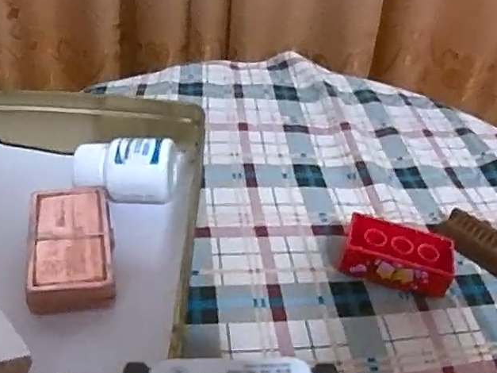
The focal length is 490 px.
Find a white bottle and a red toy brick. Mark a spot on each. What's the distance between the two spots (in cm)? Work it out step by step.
White bottle: at (135, 168), depth: about 25.9 cm
Red toy brick: at (391, 254), depth: about 25.5 cm
Gap across the image: about 14.7 cm
Depth gap = 25.9 - 25.5 = 0.4 cm
Distance = sqrt(gap across the image^2 + depth gap^2) = sqrt(14.7^2 + 0.4^2) = 14.7 cm
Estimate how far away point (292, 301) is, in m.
0.252
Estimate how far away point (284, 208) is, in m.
0.305
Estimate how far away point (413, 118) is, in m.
0.392
